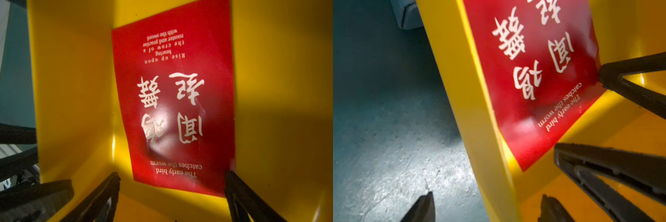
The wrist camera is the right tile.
**distance left right from fingers to the open yellow drawer near (x=451, y=55) (metres)?**
Left 0.015 m.

**What's the approach distance from the fingertips to the open yellow drawer near (x=451, y=55) (metres)?**
0.018 m.

**Would the jaws have to travel up or down in the wrist-cam image to be aimed directly at the open yellow drawer near (x=451, y=55)?
[A] down
[B] up**
[B] up

